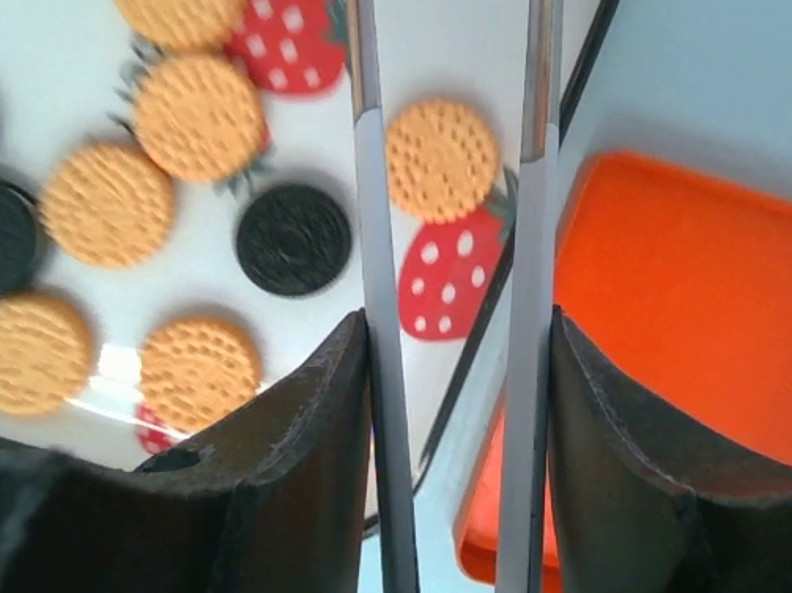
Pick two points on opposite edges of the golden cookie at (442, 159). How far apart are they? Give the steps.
Physical span: about 4.8 cm
Edge pixels: (439, 101), (447, 221)
Apparent span = sqrt((447 - 439)^2 + (221 - 101)^2) = 120 px
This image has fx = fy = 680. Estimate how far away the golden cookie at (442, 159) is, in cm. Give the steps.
Distance from the camera = focal length * physical span / apparent span = 680 * 4.8 / 120 = 27.2 cm
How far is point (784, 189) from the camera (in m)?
0.304
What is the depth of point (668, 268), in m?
0.301
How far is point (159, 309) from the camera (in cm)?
27.5
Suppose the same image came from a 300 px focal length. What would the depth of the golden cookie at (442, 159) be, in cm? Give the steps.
Distance from the camera = focal length * physical span / apparent span = 300 * 4.8 / 120 = 12.0 cm
